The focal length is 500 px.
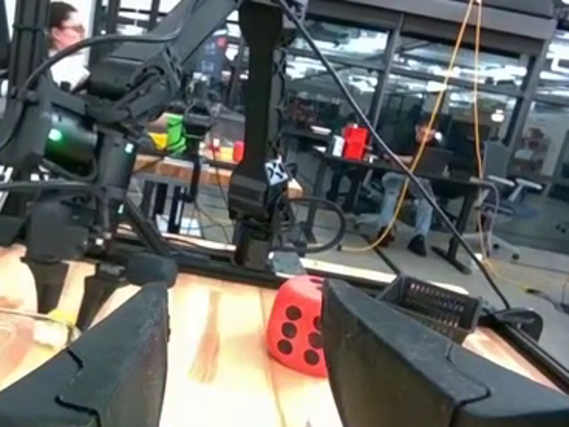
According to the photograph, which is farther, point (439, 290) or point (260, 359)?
point (439, 290)

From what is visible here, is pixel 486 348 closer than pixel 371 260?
Yes

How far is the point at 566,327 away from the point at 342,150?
187.5 centimetres

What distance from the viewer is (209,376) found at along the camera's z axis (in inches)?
18.63

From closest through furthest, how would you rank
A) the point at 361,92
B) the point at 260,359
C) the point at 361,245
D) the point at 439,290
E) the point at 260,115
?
the point at 260,359, the point at 260,115, the point at 439,290, the point at 361,245, the point at 361,92

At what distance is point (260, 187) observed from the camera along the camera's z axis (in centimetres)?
68.6

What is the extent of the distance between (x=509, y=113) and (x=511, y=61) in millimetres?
444

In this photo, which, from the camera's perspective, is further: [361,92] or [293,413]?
[361,92]

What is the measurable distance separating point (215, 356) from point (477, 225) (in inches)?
175.33

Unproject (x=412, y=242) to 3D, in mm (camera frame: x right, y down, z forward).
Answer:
(992, 229, 4220)

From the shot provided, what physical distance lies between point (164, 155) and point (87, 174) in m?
1.293

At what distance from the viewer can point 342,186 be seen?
416.3 cm

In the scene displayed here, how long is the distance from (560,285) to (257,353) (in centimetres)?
429.1

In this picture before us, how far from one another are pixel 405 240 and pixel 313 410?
4018 millimetres

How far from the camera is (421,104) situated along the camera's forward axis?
4.646 m

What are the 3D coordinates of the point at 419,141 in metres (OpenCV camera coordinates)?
(1.082, -0.586, 4.360)

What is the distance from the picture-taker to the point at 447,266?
407.4 cm

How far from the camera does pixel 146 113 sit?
1.507 feet

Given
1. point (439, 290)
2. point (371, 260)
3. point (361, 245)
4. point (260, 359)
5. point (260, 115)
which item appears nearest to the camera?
point (260, 359)

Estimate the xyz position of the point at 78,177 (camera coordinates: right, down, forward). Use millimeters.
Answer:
(-185, -33, 434)

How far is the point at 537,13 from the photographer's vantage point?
15.208 feet

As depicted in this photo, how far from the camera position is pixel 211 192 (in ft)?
5.482

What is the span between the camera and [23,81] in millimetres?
637
